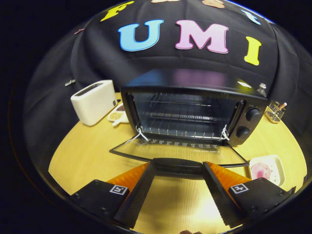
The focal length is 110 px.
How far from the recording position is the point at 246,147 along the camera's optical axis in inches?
9.04

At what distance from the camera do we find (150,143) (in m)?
0.31

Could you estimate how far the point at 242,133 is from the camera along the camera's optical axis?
0.628ft

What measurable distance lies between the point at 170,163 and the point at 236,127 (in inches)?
7.34

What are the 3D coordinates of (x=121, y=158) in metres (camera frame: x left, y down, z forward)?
(0.102, 0.130, 0.272)

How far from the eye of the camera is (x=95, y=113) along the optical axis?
406mm

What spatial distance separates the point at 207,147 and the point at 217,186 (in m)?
0.22

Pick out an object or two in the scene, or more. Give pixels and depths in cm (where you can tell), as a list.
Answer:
- white tray (267,169)
- wooden table (80,155)
- white toaster (94,101): 38.3 cm
- door handle (178,164): 13.5 cm

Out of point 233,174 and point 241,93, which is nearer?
point 233,174

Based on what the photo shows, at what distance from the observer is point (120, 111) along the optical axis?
1.599 feet

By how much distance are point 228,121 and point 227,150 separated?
0.350 feet

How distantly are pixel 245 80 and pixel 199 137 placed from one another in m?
0.75

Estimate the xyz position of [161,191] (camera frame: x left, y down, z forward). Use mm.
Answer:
(0, 186, 178)

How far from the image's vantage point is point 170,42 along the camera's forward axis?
1.708ft

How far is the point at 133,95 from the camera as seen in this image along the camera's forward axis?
23.7cm

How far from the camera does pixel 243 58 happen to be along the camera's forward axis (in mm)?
460

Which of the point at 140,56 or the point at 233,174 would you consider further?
the point at 140,56

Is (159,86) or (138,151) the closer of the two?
(159,86)
